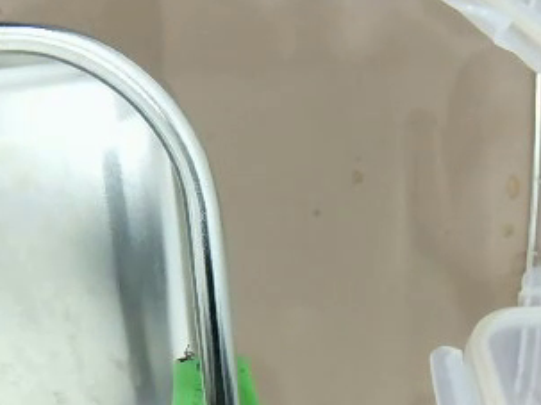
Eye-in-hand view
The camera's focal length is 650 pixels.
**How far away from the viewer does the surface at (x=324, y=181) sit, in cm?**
Looks like 31.5 cm.

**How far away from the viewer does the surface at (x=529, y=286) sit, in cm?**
Looks like 32.0 cm.

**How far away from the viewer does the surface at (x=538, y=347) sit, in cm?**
Looks like 32.0 cm.

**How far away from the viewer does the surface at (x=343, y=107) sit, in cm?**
Looks like 30.6 cm.

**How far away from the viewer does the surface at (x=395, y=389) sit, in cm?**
Looks like 34.2 cm.

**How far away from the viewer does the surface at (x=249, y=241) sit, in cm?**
Looks like 32.4 cm.

